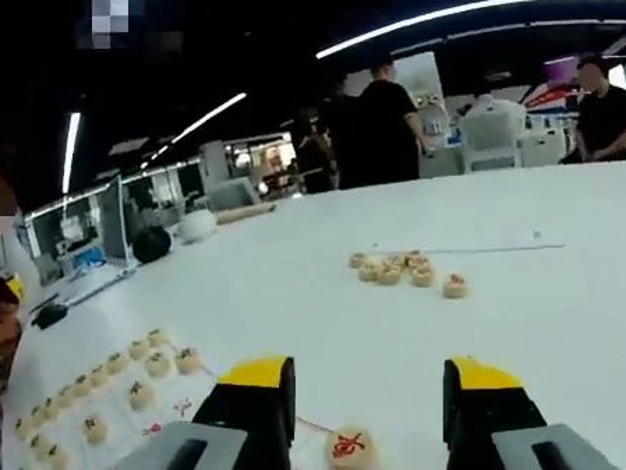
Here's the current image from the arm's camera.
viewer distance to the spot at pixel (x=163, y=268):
674 millimeters.
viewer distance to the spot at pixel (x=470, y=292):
238 millimeters.
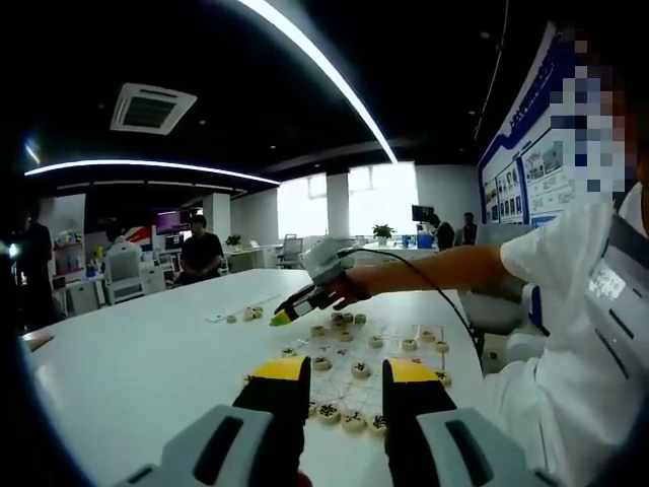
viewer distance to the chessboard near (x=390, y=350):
339 millimeters.
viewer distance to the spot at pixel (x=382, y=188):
4683 millimeters.
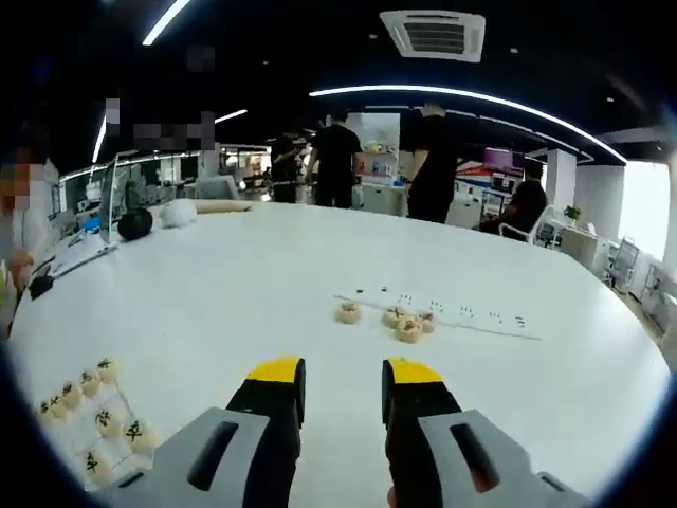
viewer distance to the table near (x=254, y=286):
296 millimeters.
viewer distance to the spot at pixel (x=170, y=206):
579 millimeters.
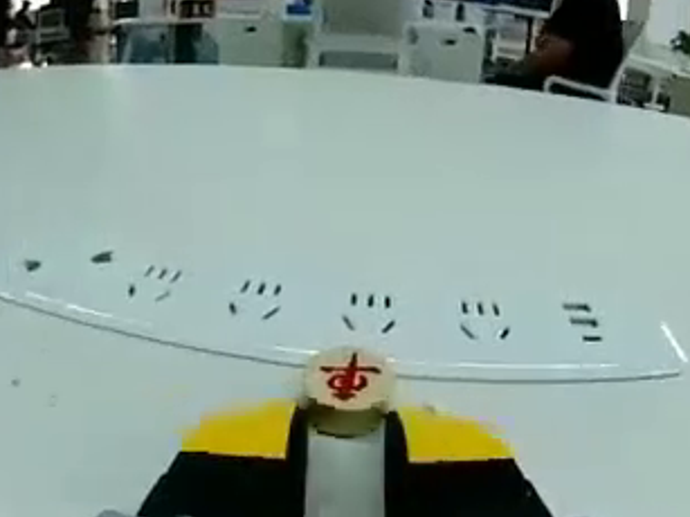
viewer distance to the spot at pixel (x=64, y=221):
218 millimeters.
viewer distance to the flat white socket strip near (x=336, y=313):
175 millimeters.
